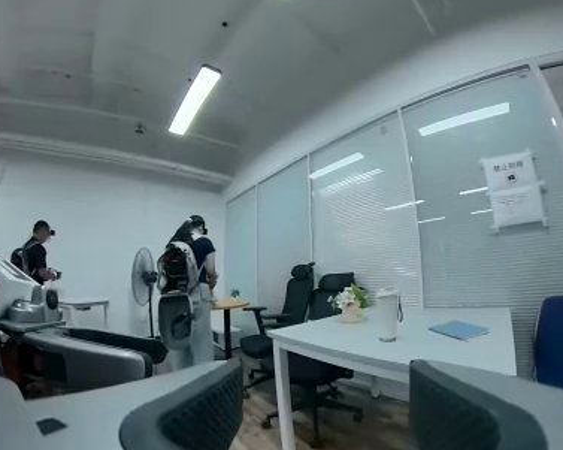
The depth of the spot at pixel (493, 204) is 71.3 cm.
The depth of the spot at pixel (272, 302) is 196.6 cm.
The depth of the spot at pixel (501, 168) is 69.1 cm.
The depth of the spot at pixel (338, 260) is 141.0 cm.
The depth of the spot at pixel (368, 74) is 133.6 cm.
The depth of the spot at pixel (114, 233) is 283.0 cm.
